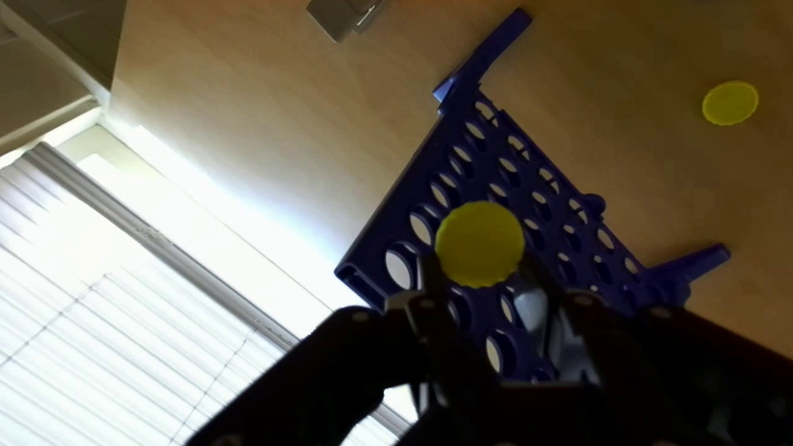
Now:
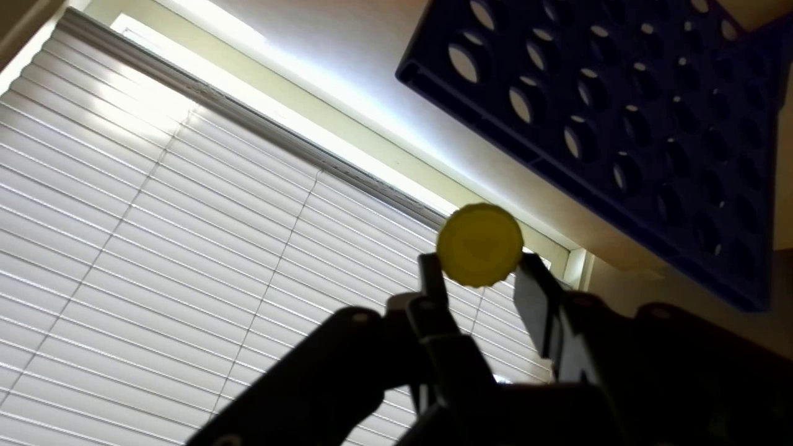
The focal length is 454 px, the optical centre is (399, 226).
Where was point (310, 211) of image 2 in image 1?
[229, 371]
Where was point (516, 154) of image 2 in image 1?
hidden
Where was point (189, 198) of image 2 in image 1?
[100, 343]
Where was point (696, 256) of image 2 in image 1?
out of view
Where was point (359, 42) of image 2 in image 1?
[316, 216]
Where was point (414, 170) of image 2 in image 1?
hidden
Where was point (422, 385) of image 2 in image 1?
on the gripper
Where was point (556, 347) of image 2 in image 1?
on the gripper
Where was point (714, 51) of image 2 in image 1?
[620, 282]
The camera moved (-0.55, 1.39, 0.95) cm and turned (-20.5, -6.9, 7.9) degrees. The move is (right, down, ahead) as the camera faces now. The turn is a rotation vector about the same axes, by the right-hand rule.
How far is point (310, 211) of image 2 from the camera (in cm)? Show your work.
Same point in image 1: (229, 371)
Lens distortion: small
With the camera's turn undone = (229, 371) rotated by (20.5, 6.9, -7.9) degrees = (305, 219)
Shift in y = 219 - 211 = 8 px, too small to triangulate
Depth by eye: about 65.6 cm
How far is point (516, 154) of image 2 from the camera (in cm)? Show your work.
Same point in image 1: hidden, so can't triangulate
Depth by eye: about 21.8 cm
